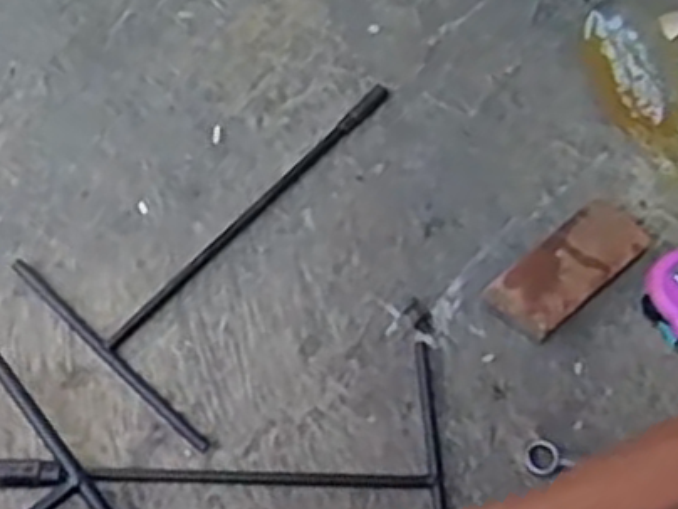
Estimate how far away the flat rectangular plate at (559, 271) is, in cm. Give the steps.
Opposite edges: (506, 321), (631, 214)
True size across the view ≈ 11.4 cm
Size in the image = √((631 − 506)² + (321 − 214)²) = 165 px
Focal length ≈ 1060 px
Distance = focal length × true size / size in the image = 1060 × 11.4 / 165 = 73.2 cm
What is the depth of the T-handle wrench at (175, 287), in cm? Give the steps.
Opposite edges: (378, 84), (194, 448)
True size across the view ≈ 28.6 cm
Size in the image = √((378 − 194)² + (448 − 84)²) = 408 px
Distance = focal length × true size / size in the image = 1060 × 28.6 / 408 = 74.3 cm
